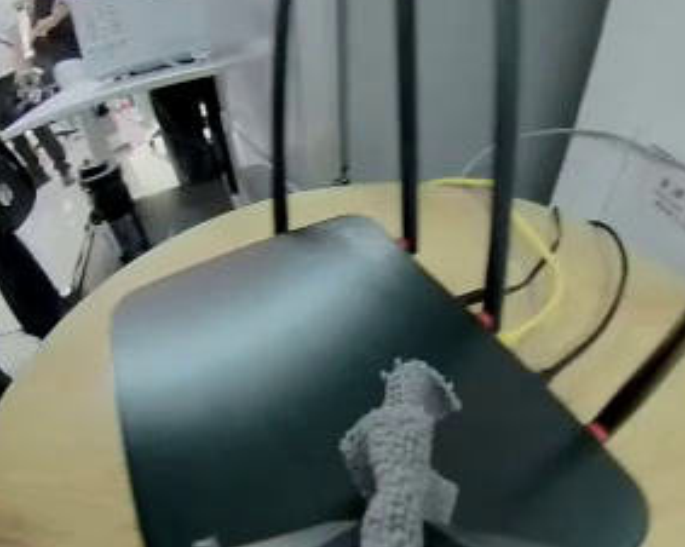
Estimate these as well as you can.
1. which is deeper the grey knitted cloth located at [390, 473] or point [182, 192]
Point [182, 192] is the more distant one.
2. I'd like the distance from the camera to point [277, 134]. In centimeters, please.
Somewhere near 22.9 cm.
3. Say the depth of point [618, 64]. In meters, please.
Roughly 0.327 m from the viewpoint.
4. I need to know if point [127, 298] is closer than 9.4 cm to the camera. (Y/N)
N
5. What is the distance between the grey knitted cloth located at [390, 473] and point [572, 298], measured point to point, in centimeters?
approx 23.4 cm
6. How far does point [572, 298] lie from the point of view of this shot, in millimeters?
It's about 251 mm away.
